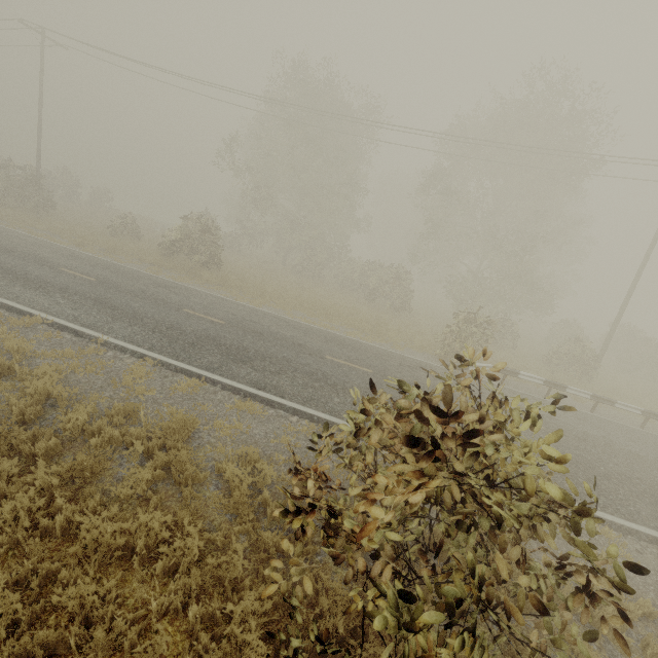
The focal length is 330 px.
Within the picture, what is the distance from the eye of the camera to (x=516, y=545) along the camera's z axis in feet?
9.55

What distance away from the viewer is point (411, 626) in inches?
98.0

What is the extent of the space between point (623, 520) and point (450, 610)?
7.98m

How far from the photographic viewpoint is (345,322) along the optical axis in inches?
695

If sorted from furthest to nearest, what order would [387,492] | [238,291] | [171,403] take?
[238,291], [171,403], [387,492]

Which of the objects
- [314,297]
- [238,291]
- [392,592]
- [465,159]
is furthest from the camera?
[465,159]

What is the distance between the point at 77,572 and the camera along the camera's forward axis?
12.6 feet

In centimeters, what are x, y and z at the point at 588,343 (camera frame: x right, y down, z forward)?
(1423, 82, 1803)

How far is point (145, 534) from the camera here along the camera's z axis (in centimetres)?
446

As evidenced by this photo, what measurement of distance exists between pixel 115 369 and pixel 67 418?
2628 mm

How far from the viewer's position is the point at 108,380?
7723mm

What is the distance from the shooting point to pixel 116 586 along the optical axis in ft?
13.5

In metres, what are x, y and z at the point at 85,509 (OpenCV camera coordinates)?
(-3.30, 2.45, 4.47)

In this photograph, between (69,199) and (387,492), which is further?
(69,199)

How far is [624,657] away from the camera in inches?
185

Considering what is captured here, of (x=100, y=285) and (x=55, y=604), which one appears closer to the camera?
(x=55, y=604)

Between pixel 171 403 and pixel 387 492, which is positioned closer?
pixel 387 492

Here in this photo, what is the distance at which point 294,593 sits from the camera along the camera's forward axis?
167 inches

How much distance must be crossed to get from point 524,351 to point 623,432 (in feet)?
34.7

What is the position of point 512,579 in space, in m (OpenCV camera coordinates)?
(3.03, 4.14, 5.44)

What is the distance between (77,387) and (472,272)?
27.7 m

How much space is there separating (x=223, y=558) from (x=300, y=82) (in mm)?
27803
